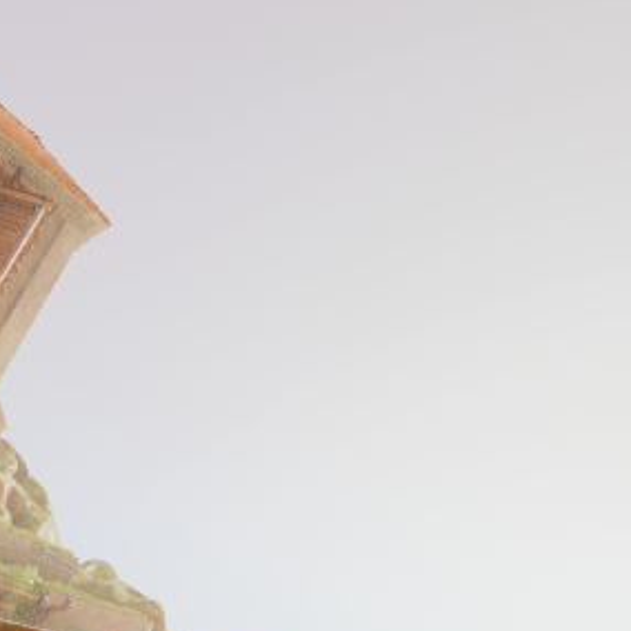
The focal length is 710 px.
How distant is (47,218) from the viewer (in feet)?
77.1

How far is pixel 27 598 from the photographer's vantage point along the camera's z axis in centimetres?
2738

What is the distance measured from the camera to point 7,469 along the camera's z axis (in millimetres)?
41206

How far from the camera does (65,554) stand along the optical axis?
31187 mm

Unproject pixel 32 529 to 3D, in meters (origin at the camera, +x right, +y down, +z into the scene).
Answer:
(-13.13, 10.42, 37.89)

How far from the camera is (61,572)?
31058 millimetres

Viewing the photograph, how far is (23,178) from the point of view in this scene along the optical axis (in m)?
22.7

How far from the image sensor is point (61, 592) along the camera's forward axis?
28.5 metres

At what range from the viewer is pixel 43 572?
99.3ft

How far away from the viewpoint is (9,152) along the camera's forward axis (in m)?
22.3
